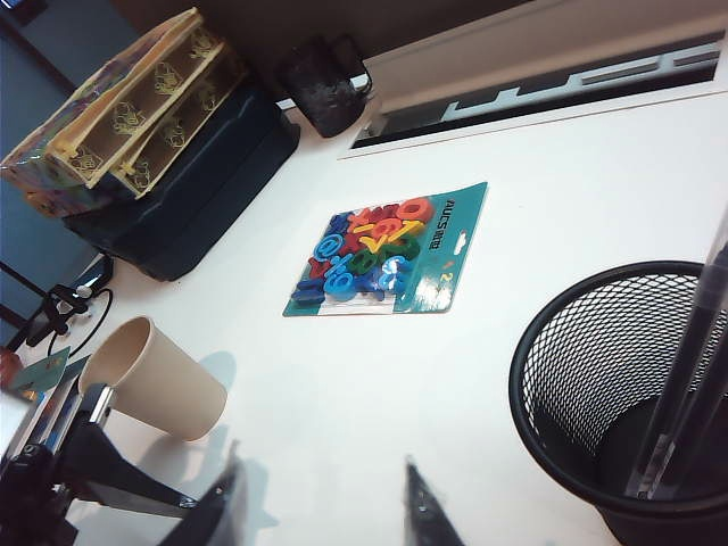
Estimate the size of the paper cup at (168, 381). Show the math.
Physical span ≈ 10.9 cm
Edges: (101, 348), (222, 408)
Apparent span = √((222 - 101)² + (408 - 348)²) = 135 px
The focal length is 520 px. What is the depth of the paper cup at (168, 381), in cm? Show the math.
Distance from the camera = focal length · physical span / apparent span = 520 · 10.9 / 135 = 42.0 cm
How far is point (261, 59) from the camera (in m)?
0.74
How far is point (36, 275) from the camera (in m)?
2.64
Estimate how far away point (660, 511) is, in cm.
14.1
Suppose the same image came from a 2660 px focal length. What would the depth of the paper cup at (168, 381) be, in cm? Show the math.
Distance from the camera = focal length · physical span / apparent span = 2660 · 10.9 / 135 = 214.8 cm
